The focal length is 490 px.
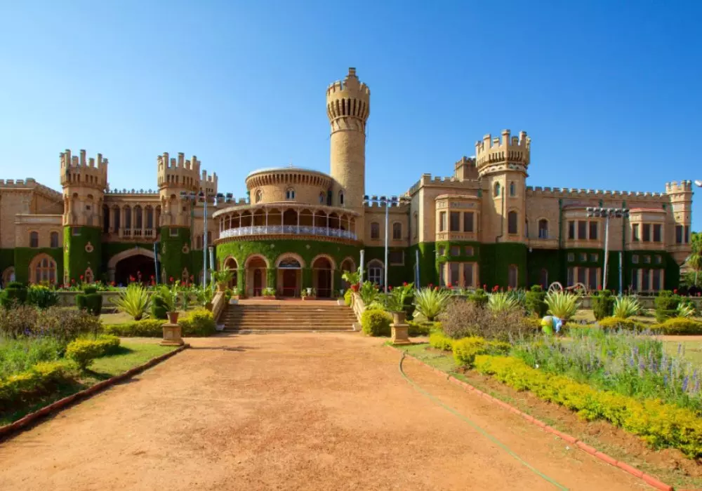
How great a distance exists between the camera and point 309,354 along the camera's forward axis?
55.6 ft

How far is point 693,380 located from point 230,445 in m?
8.04

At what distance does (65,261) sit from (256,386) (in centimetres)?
3976

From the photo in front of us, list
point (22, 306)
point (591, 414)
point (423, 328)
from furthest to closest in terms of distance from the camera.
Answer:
point (423, 328)
point (22, 306)
point (591, 414)

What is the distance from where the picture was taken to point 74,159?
44.1 meters

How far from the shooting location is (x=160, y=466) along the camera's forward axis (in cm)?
663

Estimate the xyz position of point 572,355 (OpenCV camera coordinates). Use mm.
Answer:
(5067, 2513, 11117)

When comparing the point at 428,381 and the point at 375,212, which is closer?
the point at 428,381

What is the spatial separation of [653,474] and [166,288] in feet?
70.2

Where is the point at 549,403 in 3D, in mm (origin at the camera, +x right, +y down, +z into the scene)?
(3969, 3168, 9727)

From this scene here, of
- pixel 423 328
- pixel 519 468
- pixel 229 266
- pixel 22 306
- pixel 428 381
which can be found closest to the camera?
pixel 519 468

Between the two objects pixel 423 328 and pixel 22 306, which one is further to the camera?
pixel 423 328

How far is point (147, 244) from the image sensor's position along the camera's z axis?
4628 cm

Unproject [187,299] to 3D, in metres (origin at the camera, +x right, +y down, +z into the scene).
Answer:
(-9.14, 3.05, 27.22)

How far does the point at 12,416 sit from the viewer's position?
836cm

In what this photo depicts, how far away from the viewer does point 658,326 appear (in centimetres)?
2462

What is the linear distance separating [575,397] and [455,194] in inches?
1332

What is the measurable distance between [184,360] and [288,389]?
18.6 ft

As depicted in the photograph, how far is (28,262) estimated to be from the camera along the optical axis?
146ft

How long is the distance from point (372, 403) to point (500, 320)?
25.6ft

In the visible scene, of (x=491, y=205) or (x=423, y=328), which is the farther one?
(x=491, y=205)

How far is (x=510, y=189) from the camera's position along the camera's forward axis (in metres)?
41.3

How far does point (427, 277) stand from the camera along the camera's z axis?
41.6 meters
